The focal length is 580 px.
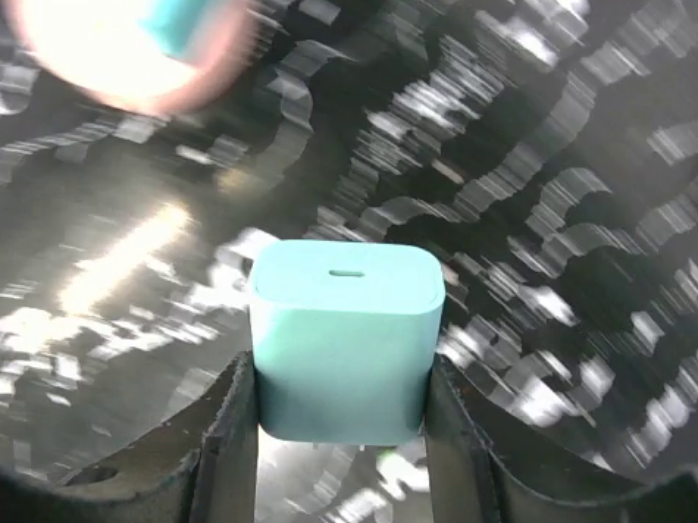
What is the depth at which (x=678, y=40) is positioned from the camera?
0.284 meters

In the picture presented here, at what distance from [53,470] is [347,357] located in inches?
9.40

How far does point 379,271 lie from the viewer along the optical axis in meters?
0.129

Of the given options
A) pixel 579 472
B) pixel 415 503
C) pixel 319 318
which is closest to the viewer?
pixel 579 472

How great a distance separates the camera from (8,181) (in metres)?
0.295

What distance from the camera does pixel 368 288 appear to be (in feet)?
0.404

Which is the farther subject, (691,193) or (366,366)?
(691,193)

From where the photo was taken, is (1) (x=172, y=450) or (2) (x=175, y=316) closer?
(1) (x=172, y=450)

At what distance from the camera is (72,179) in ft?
0.963

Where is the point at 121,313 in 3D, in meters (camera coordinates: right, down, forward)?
(-0.115, 0.027, 0.289)

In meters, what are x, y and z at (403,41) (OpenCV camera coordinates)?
(0.027, -0.108, 0.290)

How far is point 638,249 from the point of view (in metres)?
0.280

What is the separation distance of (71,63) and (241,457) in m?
0.227

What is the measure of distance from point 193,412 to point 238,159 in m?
0.205

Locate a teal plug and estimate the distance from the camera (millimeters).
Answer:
(347,338), 121 millimeters

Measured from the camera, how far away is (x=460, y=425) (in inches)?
3.90

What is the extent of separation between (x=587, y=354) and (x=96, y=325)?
245 millimetres

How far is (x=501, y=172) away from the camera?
28.5 centimetres
